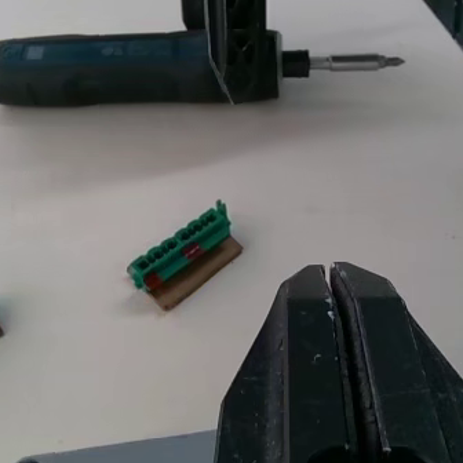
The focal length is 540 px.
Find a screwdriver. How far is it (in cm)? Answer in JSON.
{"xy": [57, 70], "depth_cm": 28.4}
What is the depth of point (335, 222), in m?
0.237
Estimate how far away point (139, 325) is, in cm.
21.1
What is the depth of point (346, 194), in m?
0.245
